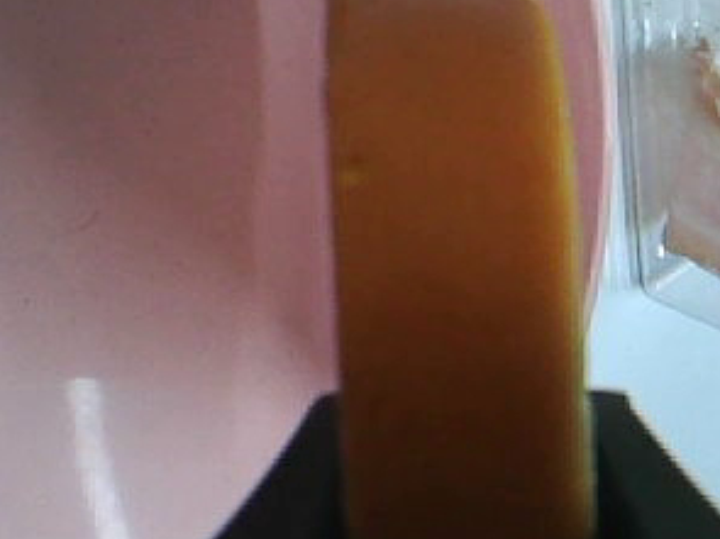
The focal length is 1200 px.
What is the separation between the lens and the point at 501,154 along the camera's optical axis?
8.6cm

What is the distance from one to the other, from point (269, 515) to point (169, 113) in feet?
0.38

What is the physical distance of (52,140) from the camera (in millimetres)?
187

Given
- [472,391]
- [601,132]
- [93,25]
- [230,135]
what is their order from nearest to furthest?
[472,391] < [93,25] < [230,135] < [601,132]

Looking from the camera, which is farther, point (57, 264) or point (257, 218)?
point (257, 218)

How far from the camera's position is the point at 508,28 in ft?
0.29

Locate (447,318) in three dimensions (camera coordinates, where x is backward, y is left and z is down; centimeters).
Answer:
(-8.5, -0.6, 0.3)

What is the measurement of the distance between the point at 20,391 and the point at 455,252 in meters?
0.13

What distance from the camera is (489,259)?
85 millimetres

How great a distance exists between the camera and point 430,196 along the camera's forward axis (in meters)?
0.09

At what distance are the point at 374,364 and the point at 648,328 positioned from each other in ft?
0.87

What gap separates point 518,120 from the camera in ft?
0.28

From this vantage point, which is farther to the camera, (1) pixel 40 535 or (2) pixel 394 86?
(1) pixel 40 535

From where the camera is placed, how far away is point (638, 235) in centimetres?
31.8

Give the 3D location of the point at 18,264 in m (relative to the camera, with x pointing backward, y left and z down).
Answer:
(-0.189, 0.052, -0.001)

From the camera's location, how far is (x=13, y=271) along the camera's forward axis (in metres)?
0.19

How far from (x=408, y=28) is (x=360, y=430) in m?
0.03

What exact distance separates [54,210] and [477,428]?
120mm

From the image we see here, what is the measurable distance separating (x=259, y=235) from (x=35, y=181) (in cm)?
4.6

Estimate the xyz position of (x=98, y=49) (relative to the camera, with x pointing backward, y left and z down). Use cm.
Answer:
(-18.8, 4.0, -3.4)

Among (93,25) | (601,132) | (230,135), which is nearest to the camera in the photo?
(93,25)

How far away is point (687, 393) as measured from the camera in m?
0.36

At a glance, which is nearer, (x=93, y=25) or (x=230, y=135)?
(x=93, y=25)
